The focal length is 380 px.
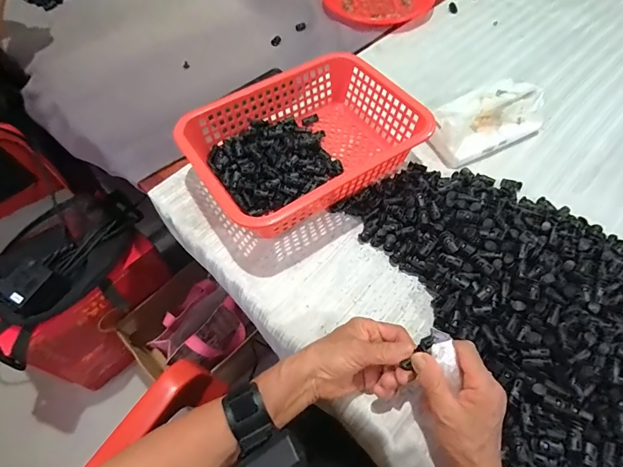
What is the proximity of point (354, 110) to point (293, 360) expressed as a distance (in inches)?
15.76

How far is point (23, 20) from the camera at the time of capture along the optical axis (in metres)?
0.740

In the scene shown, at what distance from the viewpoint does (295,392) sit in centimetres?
36.7

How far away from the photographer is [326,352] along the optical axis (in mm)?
375

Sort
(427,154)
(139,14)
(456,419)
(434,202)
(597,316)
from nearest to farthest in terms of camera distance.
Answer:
(456,419) → (597,316) → (434,202) → (427,154) → (139,14)

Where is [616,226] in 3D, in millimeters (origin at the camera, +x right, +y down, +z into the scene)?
(392, -8, 493)

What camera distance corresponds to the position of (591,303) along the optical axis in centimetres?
40.2

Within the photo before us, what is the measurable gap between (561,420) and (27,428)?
3.651 ft

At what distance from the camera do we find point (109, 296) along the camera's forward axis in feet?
2.377

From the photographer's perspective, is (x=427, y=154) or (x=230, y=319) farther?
(x=230, y=319)

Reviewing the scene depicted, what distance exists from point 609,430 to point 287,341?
0.318 meters

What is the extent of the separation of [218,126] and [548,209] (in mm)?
453

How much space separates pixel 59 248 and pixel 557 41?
3.251ft

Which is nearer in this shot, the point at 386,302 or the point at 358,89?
the point at 386,302

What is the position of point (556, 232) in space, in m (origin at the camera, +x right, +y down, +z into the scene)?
(0.294, -0.001, 0.461)

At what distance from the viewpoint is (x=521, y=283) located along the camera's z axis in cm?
41.5

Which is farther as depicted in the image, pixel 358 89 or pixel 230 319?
pixel 230 319

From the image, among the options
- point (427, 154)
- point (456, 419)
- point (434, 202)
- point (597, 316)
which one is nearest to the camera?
point (456, 419)

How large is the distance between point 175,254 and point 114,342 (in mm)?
321

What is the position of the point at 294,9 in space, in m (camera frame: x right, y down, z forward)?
(-0.034, -0.453, 0.779)

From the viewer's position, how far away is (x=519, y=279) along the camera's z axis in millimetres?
418

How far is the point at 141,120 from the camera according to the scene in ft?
1.948

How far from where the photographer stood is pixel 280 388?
14.35 inches
